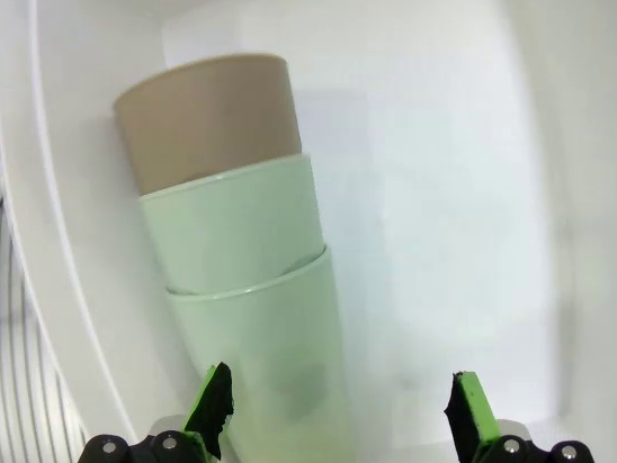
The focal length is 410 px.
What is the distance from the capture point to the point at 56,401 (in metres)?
0.44

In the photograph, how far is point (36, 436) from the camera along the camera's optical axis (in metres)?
0.43

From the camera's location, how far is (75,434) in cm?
43.1

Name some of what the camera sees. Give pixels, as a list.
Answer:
- tan cup (206,117)
- basket wall (426,134)
- mint cups (248,292)

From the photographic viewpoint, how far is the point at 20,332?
0.47 m

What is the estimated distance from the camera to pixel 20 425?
435 millimetres

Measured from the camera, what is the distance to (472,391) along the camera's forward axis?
0.353 feet

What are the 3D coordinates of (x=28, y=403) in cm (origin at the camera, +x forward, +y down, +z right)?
(44.4, 24.4, -40.6)

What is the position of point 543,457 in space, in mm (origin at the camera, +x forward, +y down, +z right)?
(77, 56, 58)

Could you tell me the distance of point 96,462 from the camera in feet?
0.24

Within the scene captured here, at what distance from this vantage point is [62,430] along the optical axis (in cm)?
43.3
